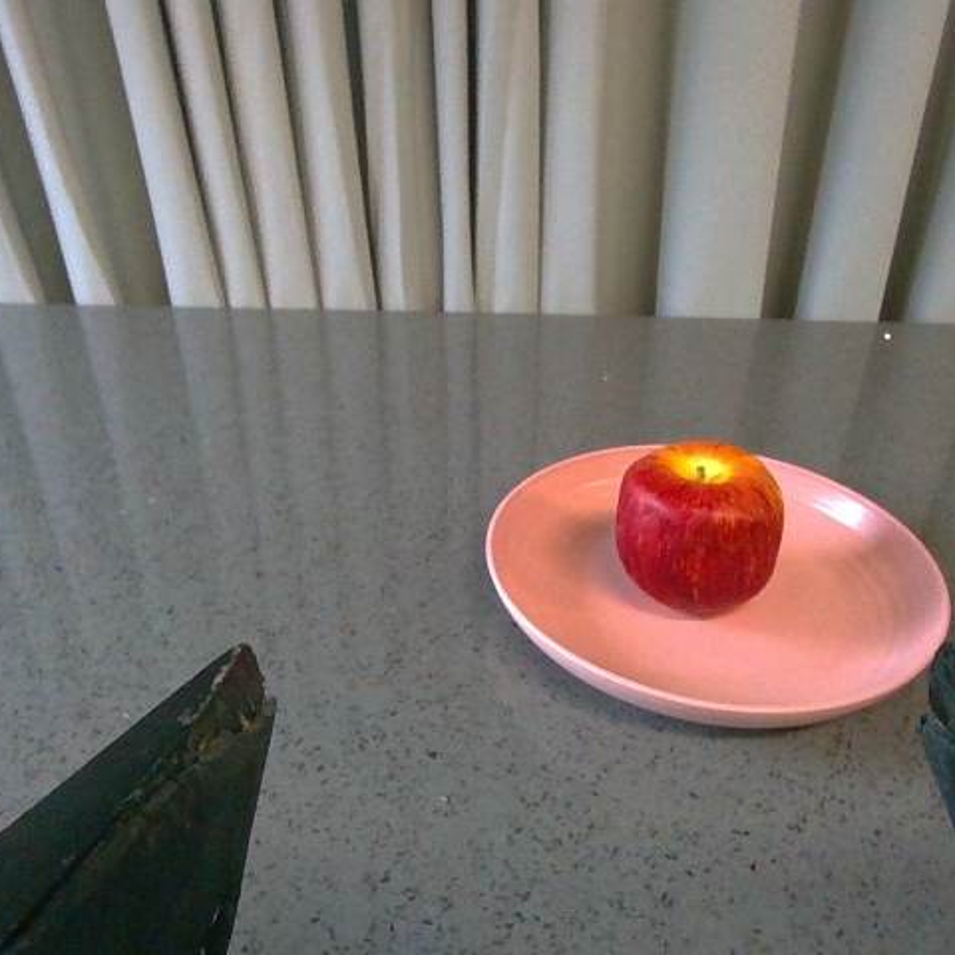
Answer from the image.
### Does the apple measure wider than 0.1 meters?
No

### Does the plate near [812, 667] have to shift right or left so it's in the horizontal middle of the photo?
Left

